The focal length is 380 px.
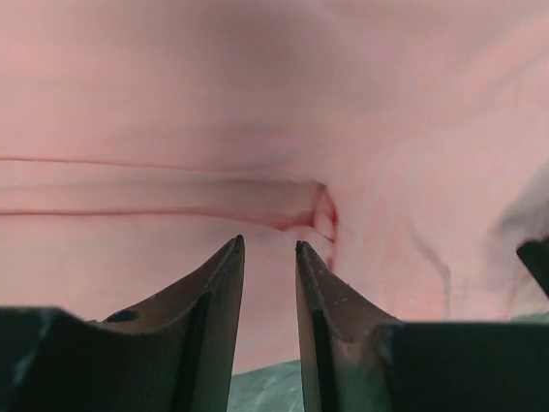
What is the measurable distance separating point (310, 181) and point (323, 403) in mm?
137

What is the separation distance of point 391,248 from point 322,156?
0.282ft

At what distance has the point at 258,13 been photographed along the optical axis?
150 mm

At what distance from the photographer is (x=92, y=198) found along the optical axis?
0.505 feet

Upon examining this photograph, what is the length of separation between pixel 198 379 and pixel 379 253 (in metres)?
0.18

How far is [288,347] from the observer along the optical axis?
23.6 centimetres

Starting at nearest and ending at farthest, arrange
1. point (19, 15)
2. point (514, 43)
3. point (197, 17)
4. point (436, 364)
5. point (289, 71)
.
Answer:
point (436, 364)
point (19, 15)
point (197, 17)
point (289, 71)
point (514, 43)

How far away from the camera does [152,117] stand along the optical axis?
15.0 centimetres

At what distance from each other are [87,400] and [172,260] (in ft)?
0.46

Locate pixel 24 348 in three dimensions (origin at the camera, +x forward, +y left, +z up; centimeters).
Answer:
(3.3, 2.1, -1.2)

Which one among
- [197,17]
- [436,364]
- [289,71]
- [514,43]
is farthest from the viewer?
[514,43]

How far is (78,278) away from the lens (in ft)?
0.54

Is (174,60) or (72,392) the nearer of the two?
(72,392)

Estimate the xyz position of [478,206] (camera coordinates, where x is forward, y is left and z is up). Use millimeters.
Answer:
(256, -141, -1)

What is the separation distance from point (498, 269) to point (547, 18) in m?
0.18

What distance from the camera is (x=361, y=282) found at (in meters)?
0.24

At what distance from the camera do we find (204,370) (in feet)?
0.26

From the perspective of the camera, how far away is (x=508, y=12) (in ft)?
0.65

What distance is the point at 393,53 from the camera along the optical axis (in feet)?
0.60

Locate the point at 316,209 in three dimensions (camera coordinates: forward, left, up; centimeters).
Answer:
(20.1, -2.2, -0.2)

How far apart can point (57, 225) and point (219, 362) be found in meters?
0.10

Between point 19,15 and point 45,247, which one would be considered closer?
point 19,15

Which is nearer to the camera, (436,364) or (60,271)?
(436,364)
